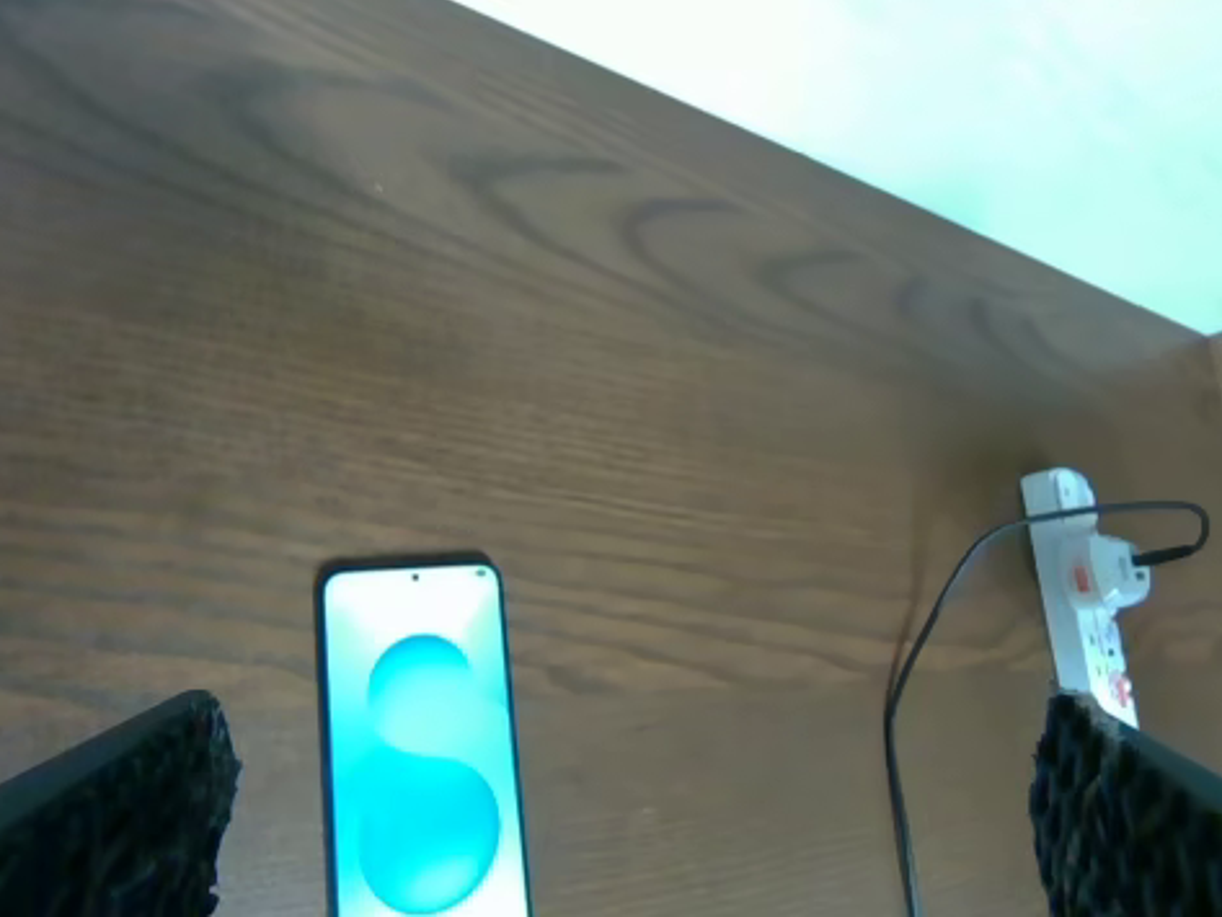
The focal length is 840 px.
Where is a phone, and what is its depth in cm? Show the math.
Pixel: (419, 760)
Edges: (320, 743), (511, 733)
Span in the image = sqrt((511 - 320)^2 + (743 - 733)^2) = 191 px
Real span ≈ 7.3 cm
Depth = focal length * real span / span in the image = 840 * 7.3 / 191 = 32.1 cm
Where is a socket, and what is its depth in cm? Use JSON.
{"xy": [1086, 616], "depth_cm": 59.2}
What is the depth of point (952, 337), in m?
0.64
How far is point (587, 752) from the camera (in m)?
0.37
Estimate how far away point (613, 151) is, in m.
0.48
